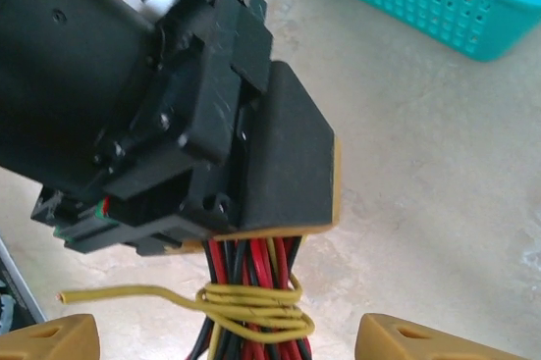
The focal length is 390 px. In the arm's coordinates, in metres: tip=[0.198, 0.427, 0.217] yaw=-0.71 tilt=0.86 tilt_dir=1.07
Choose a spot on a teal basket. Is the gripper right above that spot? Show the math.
Teal basket: pixel (476, 6)
Going straight down, the gripper lands at: (252, 335)
Gap right in the picture ≈ 0.132 m
Gap up in the picture ≈ 0.194 m
Picture right, in the arm's axes = (cos(yaw), sin(yaw)) = (cos(-0.71), sin(-0.71)) = (0.758, -0.652)
Picture up, in the arm's axes = (-sin(yaw), cos(yaw)) = (0.652, 0.758)
Move = gap right * picture right + gap up * picture up = 0.132 * (0.758, -0.652) + 0.194 * (0.652, 0.758) = (0.227, 0.061) m
Target = tip + move = (0.198, 0.427) + (0.227, 0.061) = (0.425, 0.488) m
Distance to move = sqrt(0.227^2 + 0.061^2) = 0.235 m
Lined up (within 0.02 m)? 0.235 >= 0.02, so no
